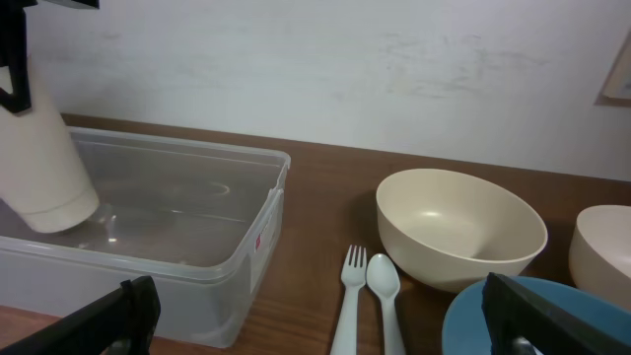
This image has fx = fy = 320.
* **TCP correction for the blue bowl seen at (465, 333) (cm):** right 10.9 and down 12.5
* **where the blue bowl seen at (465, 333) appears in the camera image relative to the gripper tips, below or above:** below
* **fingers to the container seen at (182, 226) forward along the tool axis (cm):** 25.6
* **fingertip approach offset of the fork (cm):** 18.8
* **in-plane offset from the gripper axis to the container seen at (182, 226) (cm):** left 16.0 and down 14.6
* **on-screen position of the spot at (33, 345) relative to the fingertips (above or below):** below
